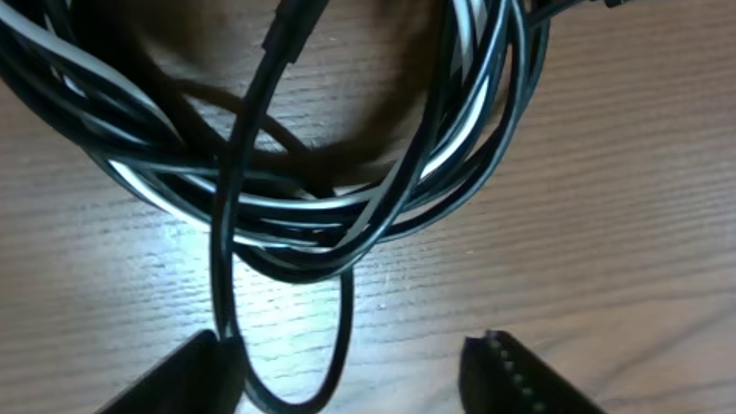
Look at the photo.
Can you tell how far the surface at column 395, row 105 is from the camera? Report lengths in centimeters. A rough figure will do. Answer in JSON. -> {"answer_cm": 16}
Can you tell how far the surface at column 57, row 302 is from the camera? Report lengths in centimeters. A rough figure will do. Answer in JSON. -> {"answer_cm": 16}
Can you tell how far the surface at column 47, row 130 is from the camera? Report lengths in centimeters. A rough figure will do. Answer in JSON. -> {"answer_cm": 13}
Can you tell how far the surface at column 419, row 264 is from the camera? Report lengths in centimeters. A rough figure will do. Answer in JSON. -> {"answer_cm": 19}
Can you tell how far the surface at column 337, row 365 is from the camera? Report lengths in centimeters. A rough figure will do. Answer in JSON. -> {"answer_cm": 20}
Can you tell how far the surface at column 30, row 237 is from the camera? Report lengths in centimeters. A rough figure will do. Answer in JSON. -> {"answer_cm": 15}
